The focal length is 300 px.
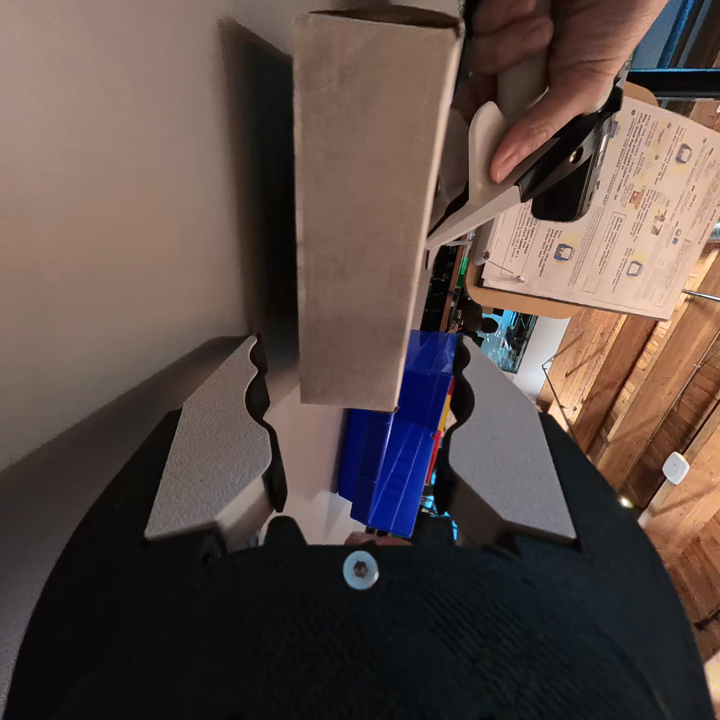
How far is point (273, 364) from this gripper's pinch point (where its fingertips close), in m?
0.059

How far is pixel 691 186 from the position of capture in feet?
1.655

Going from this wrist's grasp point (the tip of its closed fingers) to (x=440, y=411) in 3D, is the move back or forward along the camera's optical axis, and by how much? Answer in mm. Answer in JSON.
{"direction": "forward", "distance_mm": 446}

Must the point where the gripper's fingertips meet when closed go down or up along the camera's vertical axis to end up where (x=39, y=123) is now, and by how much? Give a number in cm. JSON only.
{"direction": "up", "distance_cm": 3.7}

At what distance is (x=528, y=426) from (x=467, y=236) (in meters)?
1.424

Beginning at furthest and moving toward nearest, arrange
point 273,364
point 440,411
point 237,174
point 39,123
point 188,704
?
point 440,411, point 273,364, point 237,174, point 39,123, point 188,704

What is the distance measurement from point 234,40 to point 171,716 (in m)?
0.168

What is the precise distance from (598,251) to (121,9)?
0.637m

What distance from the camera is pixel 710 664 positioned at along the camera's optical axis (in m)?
2.172

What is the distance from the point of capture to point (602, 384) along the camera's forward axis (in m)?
4.966

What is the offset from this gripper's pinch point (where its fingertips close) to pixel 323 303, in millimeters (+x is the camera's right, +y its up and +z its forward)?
(-16, 11, -17)

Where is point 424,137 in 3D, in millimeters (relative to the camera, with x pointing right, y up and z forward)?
(23, 78, 106)

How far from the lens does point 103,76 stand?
0.074 metres

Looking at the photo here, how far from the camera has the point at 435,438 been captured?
2.365m

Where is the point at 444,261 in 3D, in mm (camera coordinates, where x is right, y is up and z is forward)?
(490, 571, 1760)

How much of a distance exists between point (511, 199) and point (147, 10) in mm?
186

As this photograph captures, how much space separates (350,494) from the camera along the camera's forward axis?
0.375 metres

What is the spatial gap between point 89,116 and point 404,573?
0.121 metres

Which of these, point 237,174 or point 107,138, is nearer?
point 107,138

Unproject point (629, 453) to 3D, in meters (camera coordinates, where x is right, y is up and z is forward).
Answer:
(3.605, -1.257, 4.042)

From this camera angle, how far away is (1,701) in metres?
0.086

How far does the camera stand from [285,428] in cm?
21.2

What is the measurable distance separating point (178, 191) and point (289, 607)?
0.117 metres

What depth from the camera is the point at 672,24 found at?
4312 mm

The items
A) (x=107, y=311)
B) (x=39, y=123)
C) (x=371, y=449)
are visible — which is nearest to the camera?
(x=39, y=123)

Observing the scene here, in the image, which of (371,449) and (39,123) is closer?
(39,123)
